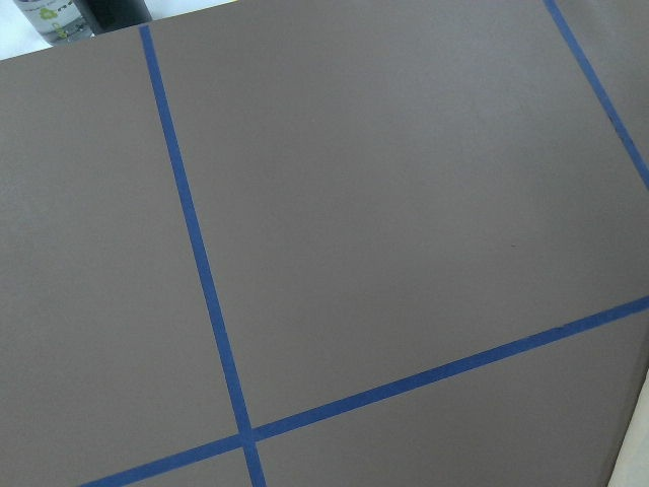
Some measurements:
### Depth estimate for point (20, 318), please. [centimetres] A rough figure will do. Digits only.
39

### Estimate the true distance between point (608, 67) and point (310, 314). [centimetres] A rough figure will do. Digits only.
38

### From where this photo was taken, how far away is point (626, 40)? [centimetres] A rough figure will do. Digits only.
47

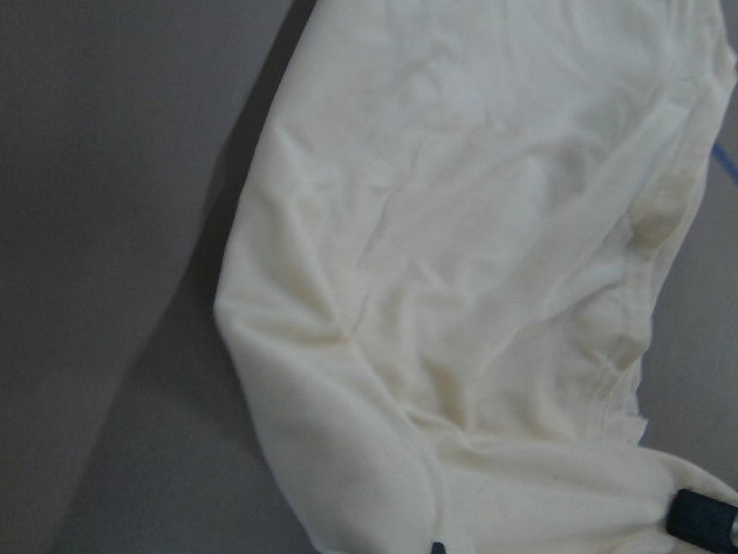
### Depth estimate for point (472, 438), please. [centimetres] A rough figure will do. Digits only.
28

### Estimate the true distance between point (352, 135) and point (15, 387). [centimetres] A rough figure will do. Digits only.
17

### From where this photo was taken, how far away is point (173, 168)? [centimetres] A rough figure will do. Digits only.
21

